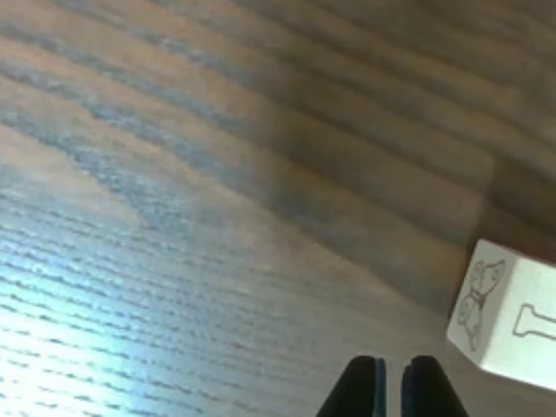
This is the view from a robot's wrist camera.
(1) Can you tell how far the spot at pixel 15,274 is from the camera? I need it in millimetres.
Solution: 182
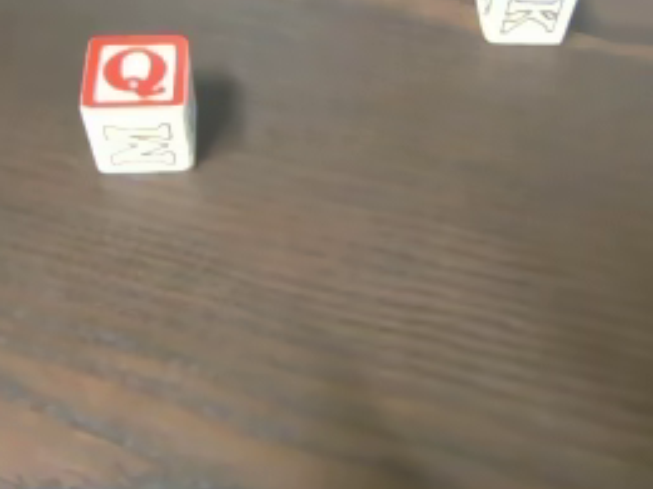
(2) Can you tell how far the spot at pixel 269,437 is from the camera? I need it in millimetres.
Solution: 215
